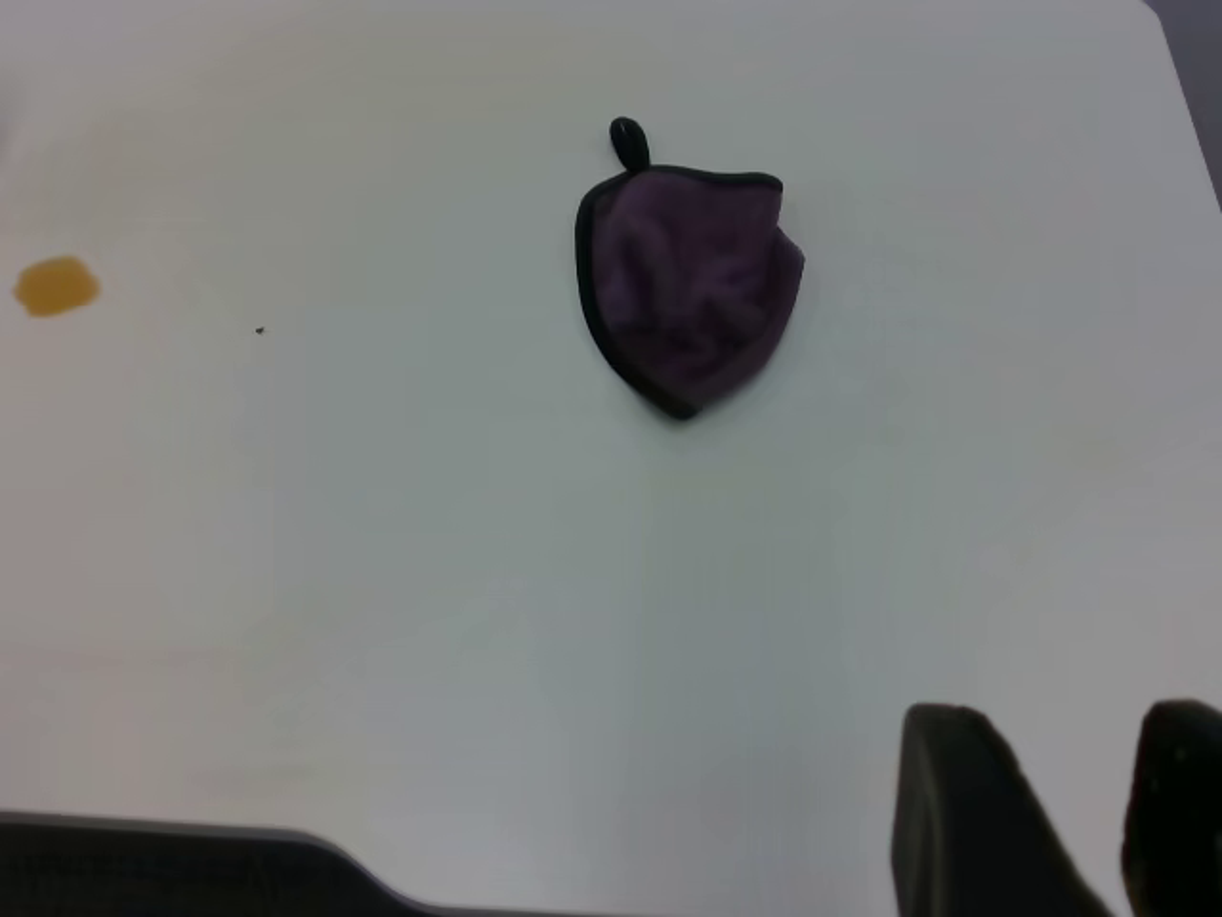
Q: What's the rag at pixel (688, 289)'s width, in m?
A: 0.123 metres.
